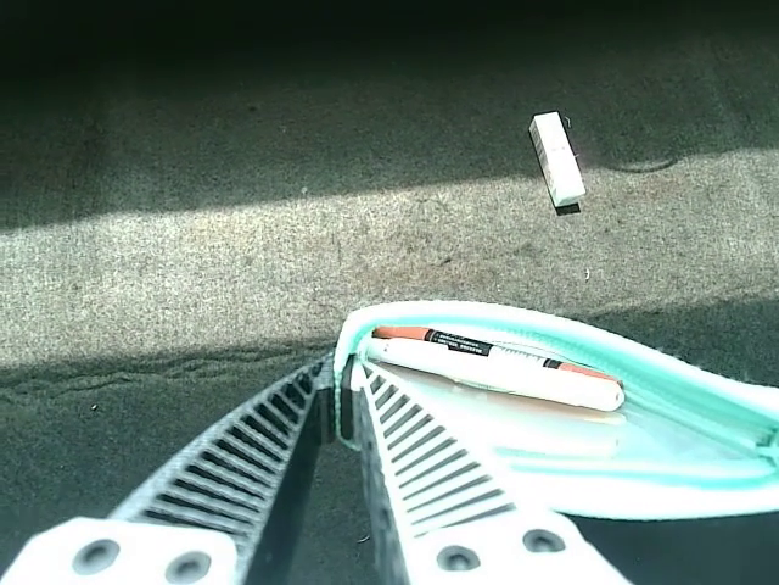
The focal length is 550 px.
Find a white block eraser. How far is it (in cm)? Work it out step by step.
Location: (556, 160)
Opposite edges: (542, 115), (571, 202)
Size in the image = √((571 − 542)² + (202 − 115)²) = 92 px
Physical size ≈ 5.5 cm
Distance = focal length × physical size / size in the image = 550 × 5.5 / 92 = 32.9 cm
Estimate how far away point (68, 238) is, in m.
0.318
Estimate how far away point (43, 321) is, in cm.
30.9
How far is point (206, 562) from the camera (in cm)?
6.8
